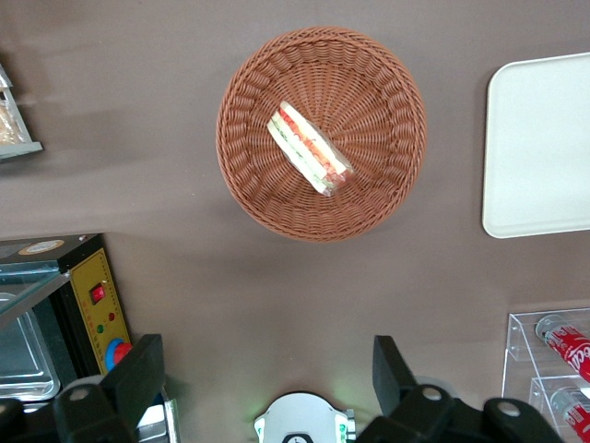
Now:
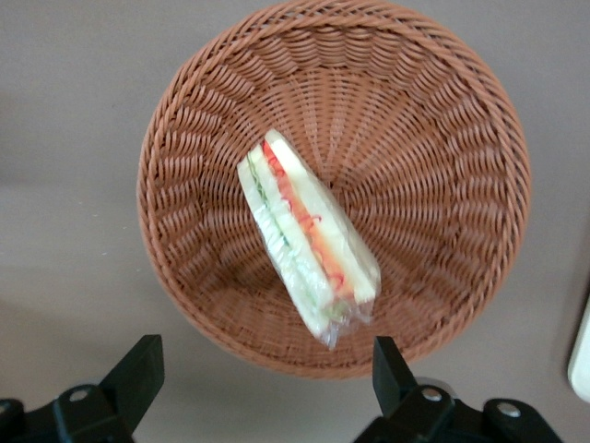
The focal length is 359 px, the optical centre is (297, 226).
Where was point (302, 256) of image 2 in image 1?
[309, 159]
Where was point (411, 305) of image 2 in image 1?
[377, 191]
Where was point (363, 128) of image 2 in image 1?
[332, 93]
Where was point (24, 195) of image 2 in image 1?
[144, 165]
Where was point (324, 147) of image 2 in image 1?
[312, 106]
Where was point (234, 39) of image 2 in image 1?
[258, 56]
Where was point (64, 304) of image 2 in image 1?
[172, 230]
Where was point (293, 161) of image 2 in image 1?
[297, 115]
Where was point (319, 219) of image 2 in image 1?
[314, 140]
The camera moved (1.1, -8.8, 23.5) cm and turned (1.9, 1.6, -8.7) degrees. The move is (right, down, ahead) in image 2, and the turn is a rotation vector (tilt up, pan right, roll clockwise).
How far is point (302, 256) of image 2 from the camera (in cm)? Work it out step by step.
Match in image 1: (309, 159)
Lens distortion: small
Corrected for the turn = (309, 159) rotated by (-1.9, -1.6, 8.7) degrees = (308, 173)
Disparity in y = 173 - 256 = -83 px
Pixels from centre = 173 - 226 = -53 px
Depth = (focal length * move down - pixels from centre * move ahead) / disparity = (359 * (-8.8) - (-53) * 23.5) / (-83) = (-3159.2 - (-1245.5)) / (-83) = -1913.7 / (-83) = 23.1 cm
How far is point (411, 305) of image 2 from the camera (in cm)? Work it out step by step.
Match in image 1: (377, 191)
Lens distortion: small
Corrected for the turn = (377, 191) rotated by (-1.9, -1.6, 8.7) degrees = (370, 215)
Disparity in y = 215 - 305 = -90 px
Pixels from centre = 215 - 226 = -11 px
Depth = (focal length * move down - pixels from centre * move ahead) / disparity = (359 * (-8.8) - (-11) * 23.5) / (-90) = (-3159.2 - (-258.5)) / (-90) = -2900.7 / (-90) = 32.2 cm
